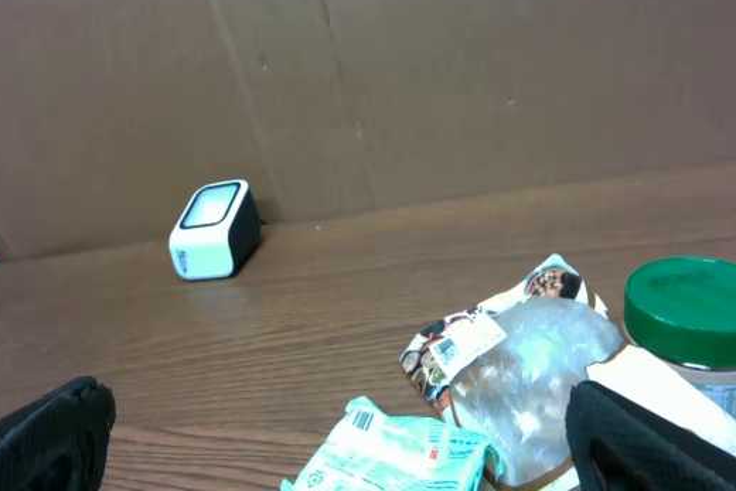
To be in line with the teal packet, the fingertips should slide 2.1 centimeters right.
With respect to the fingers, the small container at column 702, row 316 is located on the right.
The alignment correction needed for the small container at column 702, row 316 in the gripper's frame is 17.2 centimeters right and 5.8 centimeters down.
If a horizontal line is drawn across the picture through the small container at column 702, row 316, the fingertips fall below it.
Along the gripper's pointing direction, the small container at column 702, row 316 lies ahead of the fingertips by 11.5 centimeters.
